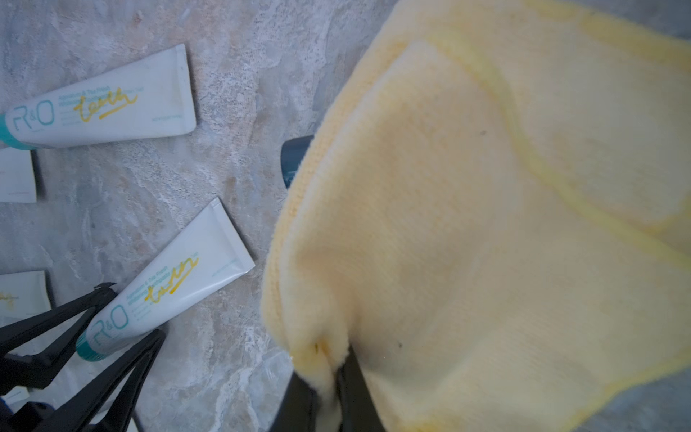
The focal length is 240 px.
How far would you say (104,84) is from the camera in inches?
6.28

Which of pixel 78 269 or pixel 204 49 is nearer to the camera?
pixel 204 49

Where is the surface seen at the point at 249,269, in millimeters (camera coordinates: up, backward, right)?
(-34, -164, -57)

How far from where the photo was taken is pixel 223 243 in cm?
16.7

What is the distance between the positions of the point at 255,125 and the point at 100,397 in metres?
0.181

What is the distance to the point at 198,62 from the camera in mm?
157

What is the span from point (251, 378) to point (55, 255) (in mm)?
221

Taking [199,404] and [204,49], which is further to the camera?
[199,404]

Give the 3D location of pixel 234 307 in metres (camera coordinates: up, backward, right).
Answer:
(-0.061, -0.174, -0.071)

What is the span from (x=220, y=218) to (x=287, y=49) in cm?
10.8

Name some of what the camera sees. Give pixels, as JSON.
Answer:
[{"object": "dark blue cap", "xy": [295, 157]}]

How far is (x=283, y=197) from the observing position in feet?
0.500

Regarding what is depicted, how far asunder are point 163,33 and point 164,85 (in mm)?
36

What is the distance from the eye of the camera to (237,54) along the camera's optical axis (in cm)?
14.9

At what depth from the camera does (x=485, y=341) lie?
4.04 inches

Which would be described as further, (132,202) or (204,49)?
(132,202)

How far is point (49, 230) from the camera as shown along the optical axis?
0.740ft

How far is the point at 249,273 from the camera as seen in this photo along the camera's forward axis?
0.167 metres
